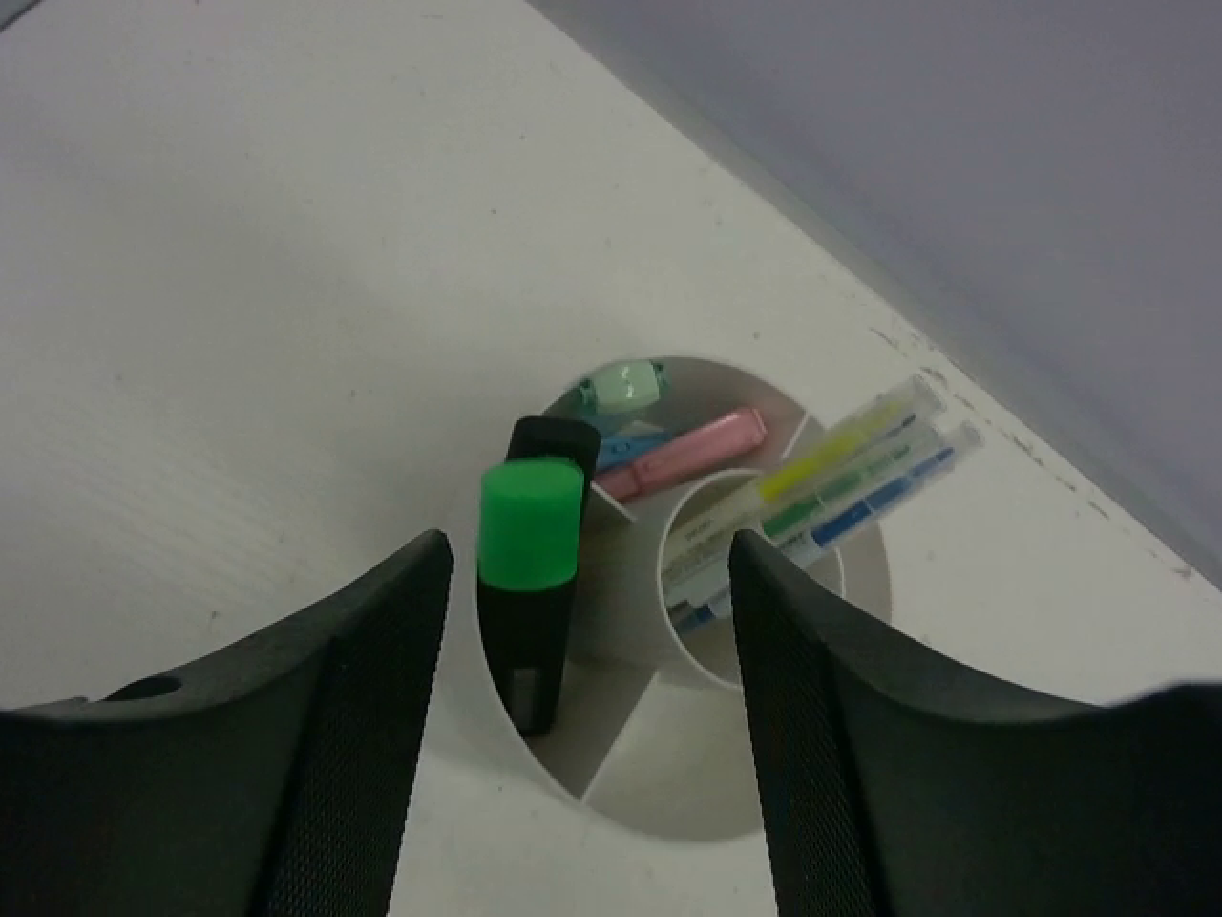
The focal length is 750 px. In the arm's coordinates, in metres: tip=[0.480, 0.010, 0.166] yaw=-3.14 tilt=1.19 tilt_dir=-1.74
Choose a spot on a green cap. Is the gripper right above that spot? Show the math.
Green cap: pixel (524, 574)
Spot straight below the gripper: (503, 616)
Error right in the image ≈ 0.002 m
Error up in the image ≈ 0.010 m
Image right, in the arm's axes = (cos(yaw), sin(yaw)) = (cos(-3.14), sin(-3.14)) = (-1.000, -0.002)
Image up, in the arm's axes = (-sin(yaw), cos(yaw)) = (0.002, -1.000)
Move = error right × image right + error up × image up = 0.002 × (-1.000, -0.002) + 0.010 × (0.002, -1.000) = (-0.002, -0.010) m
Target = tip + move = (0.480, 0.010) + (-0.002, -0.010) = (0.478, 0.000) m
Length of the move = √((-0.002)² + (-0.010)²) = 0.010 m
Lined up (within 0.02 m)? 0.010 < 0.02, so yes
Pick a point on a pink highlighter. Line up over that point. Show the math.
Pink highlighter: pixel (684, 451)
Spot straight below the gripper: (503, 616)
Error right in the image ≈ 0.066 m
Error up in the image ≈ 0.061 m
Image right, in the arm's axes = (cos(yaw), sin(yaw)) = (cos(-3.14), sin(-3.14)) = (-1.000, -0.002)
Image up, in the arm's axes = (-sin(yaw), cos(yaw)) = (0.002, -1.000)
Move = error right × image right + error up × image up = 0.066 × (-1.000, -0.002) + 0.061 × (0.002, -1.000) = (-0.066, -0.061) m
Target = tip + move = (0.480, 0.010) + (-0.066, -0.061) = (0.414, -0.051) m
Length of the move = √((-0.066)² + (-0.061)²) = 0.090 m
Lined up before moving (within 0.02 m)? 0.090 ≥ 0.02, so no
